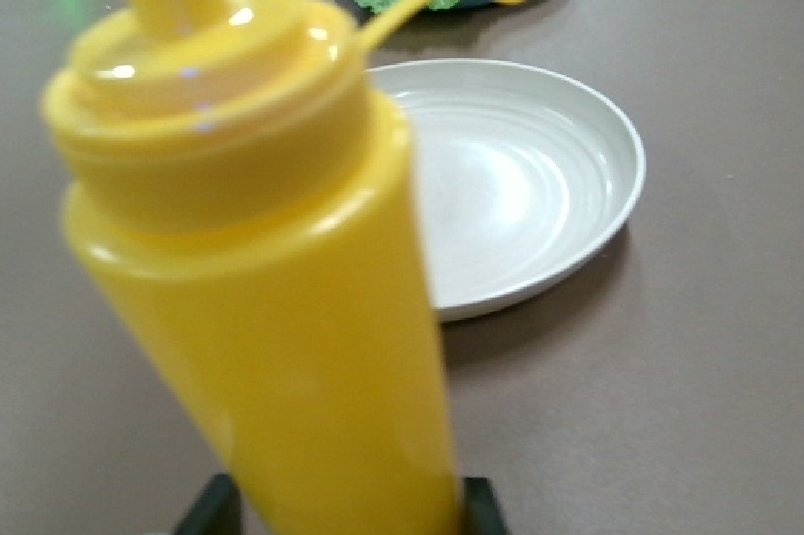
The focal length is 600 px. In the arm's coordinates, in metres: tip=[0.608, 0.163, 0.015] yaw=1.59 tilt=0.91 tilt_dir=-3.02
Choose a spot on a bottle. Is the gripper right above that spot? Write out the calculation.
Bottle: pixel (237, 215)
Going straight down, the gripper lands at: (353, 505)
Error right in the picture ≈ 0.010 m, after correcting for the viewing angle (in raw pixels, the point is left of the landing spot)
Error up in the picture ≈ -0.021 m, after correcting for the viewing angle (in raw pixels, the point is above the landing spot)
Picture right, in the arm's axes = (cos(yaw), sin(yaw)) = (cos(1.59), sin(1.59)) = (-0.019, 1.000)
Picture up, in the arm's axes = (-sin(yaw), cos(yaw)) = (-1.000, -0.019)
Move = error right × picture right + error up × picture up = 0.010 × (-0.019, 1.000) + (-0.021) × (-1.000, -0.019) = (0.021, 0.010) m
Goal = tip + move = (0.608, 0.163) + (0.021, 0.010) = (0.629, 0.173) m
Length of the move = √(0.021² + 0.010²) = 0.023 m
Lined up (within 0.02 m)? 0.023 ≥ 0.02, so no
